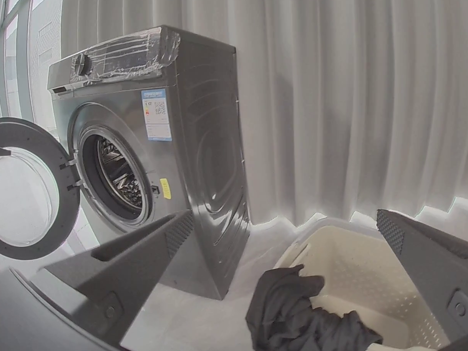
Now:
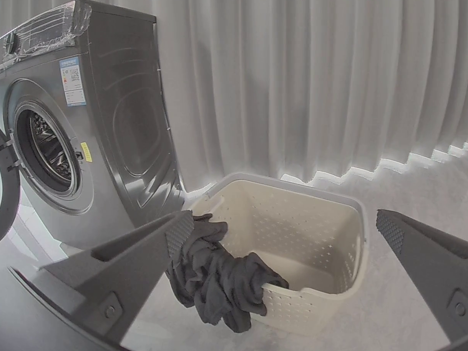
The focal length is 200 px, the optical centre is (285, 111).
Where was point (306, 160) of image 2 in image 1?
[382, 198]
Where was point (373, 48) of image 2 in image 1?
[454, 80]
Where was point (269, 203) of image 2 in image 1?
[357, 250]
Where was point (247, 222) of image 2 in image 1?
[327, 268]
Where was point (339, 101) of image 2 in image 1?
[420, 137]
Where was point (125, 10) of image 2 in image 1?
[209, 40]
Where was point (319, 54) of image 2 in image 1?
[403, 88]
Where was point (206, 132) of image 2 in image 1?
[280, 166]
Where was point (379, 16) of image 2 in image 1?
[459, 46]
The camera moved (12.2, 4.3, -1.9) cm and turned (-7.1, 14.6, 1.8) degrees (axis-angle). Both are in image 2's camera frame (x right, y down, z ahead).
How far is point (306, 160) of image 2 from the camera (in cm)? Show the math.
Match in image 1: (382, 198)
Lens distortion: too large to triangulate
Depth: about 94.0 cm
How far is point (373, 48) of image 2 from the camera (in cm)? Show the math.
Match in image 1: (454, 80)
Lens distortion: too large to triangulate
Depth: about 85.6 cm
